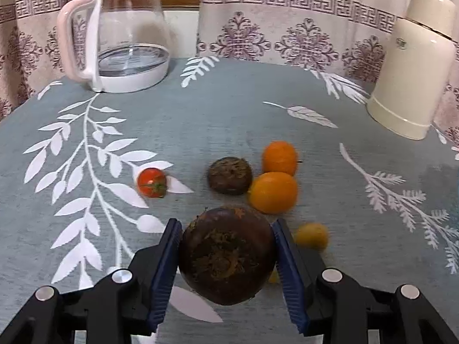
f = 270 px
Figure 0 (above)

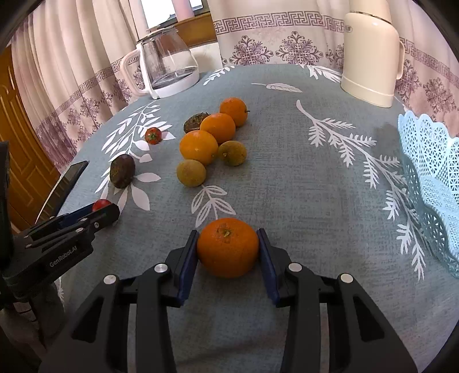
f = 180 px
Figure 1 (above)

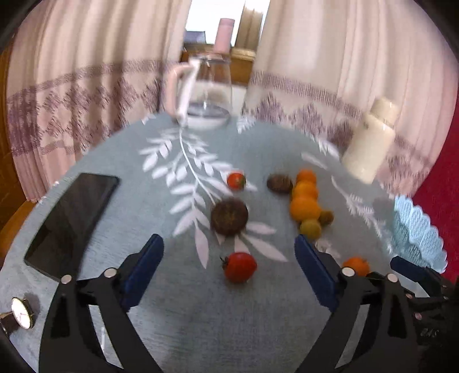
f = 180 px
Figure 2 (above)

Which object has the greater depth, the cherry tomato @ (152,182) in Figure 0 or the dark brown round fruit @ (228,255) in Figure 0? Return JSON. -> {"result": "cherry tomato"}
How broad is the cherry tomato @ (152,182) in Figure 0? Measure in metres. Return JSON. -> {"result_m": 0.027}
